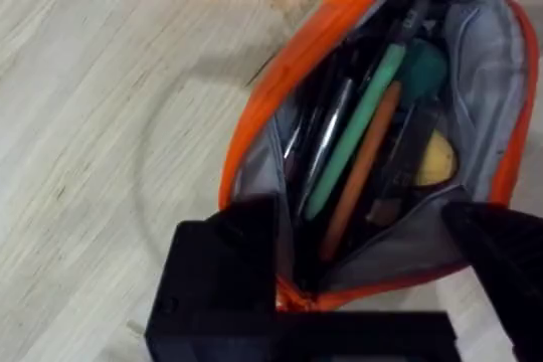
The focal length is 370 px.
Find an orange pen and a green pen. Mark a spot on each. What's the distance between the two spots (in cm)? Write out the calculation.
Orange pen: at (363, 166), depth ≈ 21.6 cm
Green pen: at (358, 125), depth ≈ 21.0 cm
Gap in the image plane ≈ 2.4 cm
Depth gap = 21.6 − 21.0 = 0.6 cm
Total distance = √(gap in the image plane² + depth gap²) = √(2.4² + 0.6²) = 2.5 cm
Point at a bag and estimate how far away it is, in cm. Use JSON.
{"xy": [263, 112], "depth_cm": 17.4}
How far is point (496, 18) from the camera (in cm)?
18.2
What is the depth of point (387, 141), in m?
0.22
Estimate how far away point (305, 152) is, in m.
0.23
